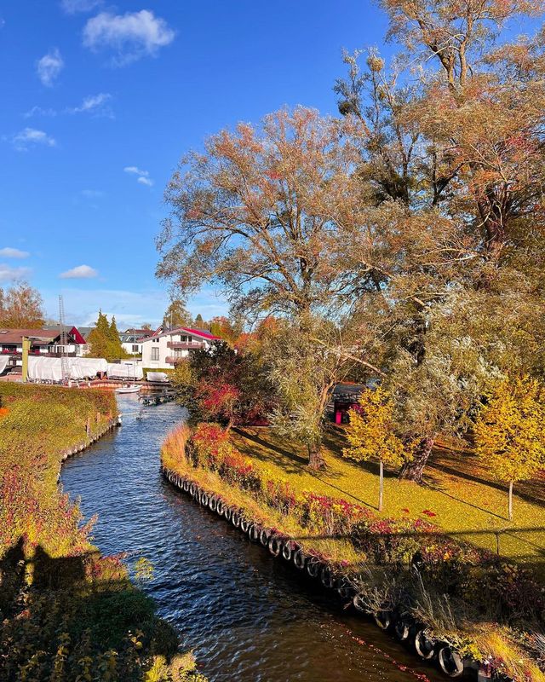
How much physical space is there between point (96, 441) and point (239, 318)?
17.2 m

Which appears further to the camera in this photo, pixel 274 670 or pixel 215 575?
pixel 215 575

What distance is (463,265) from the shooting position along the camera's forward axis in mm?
18875

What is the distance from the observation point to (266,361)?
20.1m

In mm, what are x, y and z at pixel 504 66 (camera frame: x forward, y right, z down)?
(19219, 9901, -11718)

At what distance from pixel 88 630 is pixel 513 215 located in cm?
2166

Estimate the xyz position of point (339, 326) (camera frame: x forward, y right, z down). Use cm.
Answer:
(1894, 281, -59)

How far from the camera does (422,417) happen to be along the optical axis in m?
14.8

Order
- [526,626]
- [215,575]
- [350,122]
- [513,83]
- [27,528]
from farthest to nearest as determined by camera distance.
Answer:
[350,122] → [513,83] → [215,575] → [27,528] → [526,626]

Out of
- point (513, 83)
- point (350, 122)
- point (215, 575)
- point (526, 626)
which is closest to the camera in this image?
point (526, 626)

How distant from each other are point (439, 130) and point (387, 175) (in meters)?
4.74

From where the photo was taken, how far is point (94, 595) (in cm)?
981

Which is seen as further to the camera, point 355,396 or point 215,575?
point 355,396

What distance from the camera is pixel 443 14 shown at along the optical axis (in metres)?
19.9

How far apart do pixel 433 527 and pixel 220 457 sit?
10711mm

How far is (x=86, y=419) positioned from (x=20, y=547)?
77.2 feet

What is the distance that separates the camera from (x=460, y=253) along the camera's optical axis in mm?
19328

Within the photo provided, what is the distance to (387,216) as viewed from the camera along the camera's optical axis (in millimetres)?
18219

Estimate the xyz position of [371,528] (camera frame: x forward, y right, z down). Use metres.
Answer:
(12.20, 2.69, 5.06)

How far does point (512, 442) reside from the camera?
1371 cm

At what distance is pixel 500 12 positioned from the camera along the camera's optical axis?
1925 centimetres

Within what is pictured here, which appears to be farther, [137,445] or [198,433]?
[137,445]

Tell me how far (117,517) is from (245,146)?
17041 millimetres
